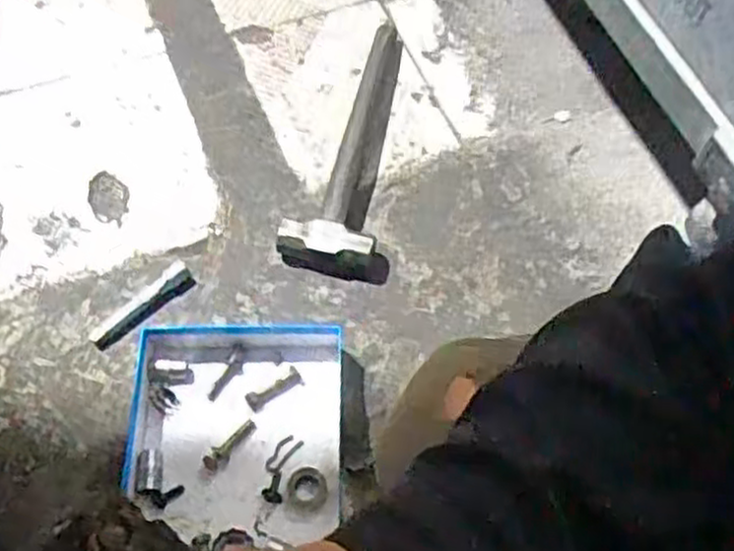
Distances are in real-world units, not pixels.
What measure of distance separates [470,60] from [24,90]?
2.052 ft

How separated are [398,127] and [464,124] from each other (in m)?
0.092

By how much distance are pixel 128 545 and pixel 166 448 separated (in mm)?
96

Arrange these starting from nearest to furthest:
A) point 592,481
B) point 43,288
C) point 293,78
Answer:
point 592,481
point 43,288
point 293,78

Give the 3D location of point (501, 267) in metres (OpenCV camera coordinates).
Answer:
(0.160, -0.009, 0.911)

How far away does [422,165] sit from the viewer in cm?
100.9

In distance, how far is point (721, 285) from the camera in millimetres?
329

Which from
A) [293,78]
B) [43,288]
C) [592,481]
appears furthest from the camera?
[293,78]

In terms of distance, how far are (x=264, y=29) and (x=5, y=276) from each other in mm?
510

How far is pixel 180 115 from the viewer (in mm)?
1029

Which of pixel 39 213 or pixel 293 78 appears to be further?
pixel 293 78

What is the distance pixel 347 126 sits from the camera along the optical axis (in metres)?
1.035

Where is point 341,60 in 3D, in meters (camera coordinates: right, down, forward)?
(-0.036, -0.305, 1.092)

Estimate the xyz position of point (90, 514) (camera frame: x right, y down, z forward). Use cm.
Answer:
(-26.8, 23.1, 74.9)

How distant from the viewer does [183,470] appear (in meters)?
0.770

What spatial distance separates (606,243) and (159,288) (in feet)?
1.752

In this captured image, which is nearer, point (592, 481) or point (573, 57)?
point (592, 481)

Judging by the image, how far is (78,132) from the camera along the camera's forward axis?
39.85 inches

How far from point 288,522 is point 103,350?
10.99 inches

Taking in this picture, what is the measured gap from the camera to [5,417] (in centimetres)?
80.4

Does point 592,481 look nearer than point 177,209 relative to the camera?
Yes

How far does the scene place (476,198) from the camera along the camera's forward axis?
97.2cm

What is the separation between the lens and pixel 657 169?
3.308 ft
